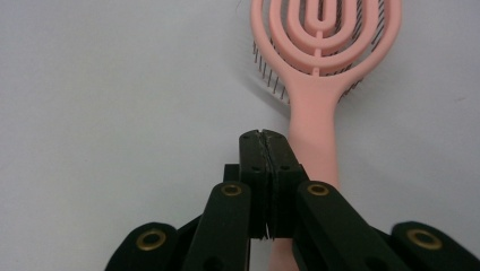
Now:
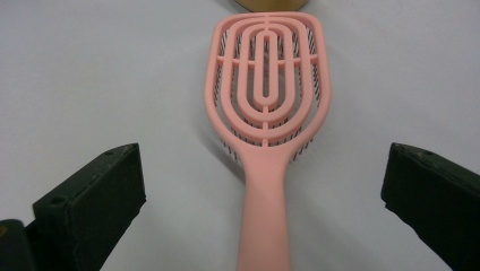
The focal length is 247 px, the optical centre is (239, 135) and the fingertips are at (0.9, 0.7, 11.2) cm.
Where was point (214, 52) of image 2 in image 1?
out of view
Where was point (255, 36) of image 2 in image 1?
out of view
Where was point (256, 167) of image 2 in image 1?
[304, 95]
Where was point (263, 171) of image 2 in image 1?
[313, 100]
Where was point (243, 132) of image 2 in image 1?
[293, 57]
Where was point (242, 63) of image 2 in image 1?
out of view
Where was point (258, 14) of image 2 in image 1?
out of view
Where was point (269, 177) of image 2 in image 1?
[321, 106]
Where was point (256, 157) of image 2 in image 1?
[305, 85]
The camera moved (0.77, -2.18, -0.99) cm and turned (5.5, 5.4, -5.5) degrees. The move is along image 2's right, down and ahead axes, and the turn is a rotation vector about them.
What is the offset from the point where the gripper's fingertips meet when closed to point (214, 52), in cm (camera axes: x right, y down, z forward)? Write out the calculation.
Match in image 1: out of view, so can't triangulate
Depth by eye ≈ 15.7 cm
Right of the camera = (x - centre x) · depth / focal length = (214 - 239) · 15.7 / 247 = -1.6 cm
Down from the camera = (y - centre y) · depth / focal length = (52 - 135) · 15.7 / 247 = -5.3 cm
Offset = (right, down, depth) - fingertips = (-1.6, -5.3, 15.7) - (0.9, 0.7, 11.2) = (-2.5, -6.0, 4.5) cm
Would closing now pinch that exact spot? no
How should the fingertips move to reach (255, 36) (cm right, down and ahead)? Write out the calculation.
Match in image 1: out of view, so can't triangulate
Depth by eye ≈ 16.5 cm
Right of the camera = (x - centre x) · depth / focal length = (255 - 239) · 16.5 / 247 = 1.1 cm
Down from the camera = (y - centre y) · depth / focal length = (36 - 135) · 16.5 / 247 = -6.6 cm
Offset = (right, down, depth) - fingertips = (1.1, -6.6, 16.5) - (0.9, 0.7, 11.2) = (0.2, -7.3, 5.3) cm
Would closing now pinch that exact spot? no
